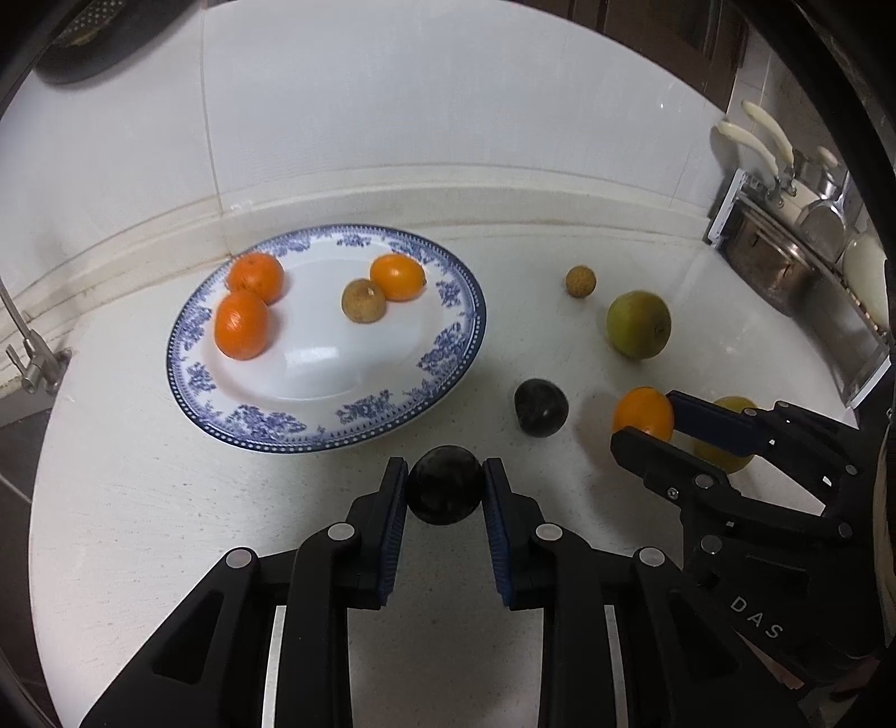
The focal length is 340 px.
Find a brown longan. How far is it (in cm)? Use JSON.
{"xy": [364, 301], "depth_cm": 19.7}
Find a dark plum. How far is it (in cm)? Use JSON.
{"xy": [444, 492], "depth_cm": 10.4}
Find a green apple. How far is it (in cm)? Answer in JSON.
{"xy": [638, 323], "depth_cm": 19.5}
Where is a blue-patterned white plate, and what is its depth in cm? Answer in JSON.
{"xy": [448, 346], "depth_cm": 19.4}
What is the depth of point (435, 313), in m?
0.22
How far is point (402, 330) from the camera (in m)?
0.21
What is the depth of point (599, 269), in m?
0.30
